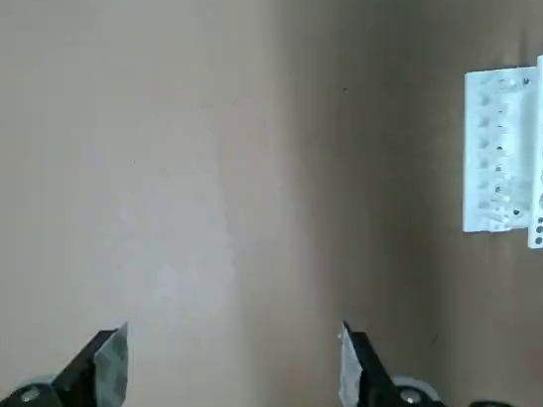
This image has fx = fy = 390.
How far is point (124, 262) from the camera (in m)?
0.557
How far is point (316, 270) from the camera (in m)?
0.563
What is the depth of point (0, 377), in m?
0.586
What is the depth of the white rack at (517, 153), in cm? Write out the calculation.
Real size ≈ 21.6 cm
Edges: (517, 68), (517, 227)
Apparent size = 227 − 68 = 159 px
Depth = focal length × real size ÷ apparent size = 390 × 21.6 ÷ 159 = 53.0 cm
